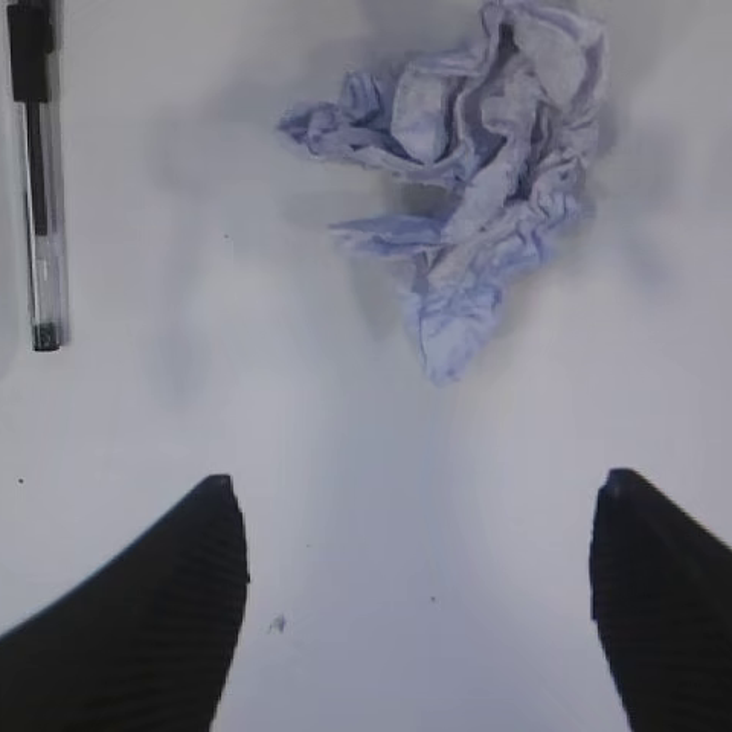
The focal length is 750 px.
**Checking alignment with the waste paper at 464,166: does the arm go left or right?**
I'd say right.

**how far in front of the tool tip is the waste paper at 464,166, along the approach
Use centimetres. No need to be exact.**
About 11 centimetres along the axis.

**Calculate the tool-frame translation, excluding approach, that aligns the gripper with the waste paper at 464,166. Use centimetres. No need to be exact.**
Move the gripper 2 centimetres right and 3 centimetres up.

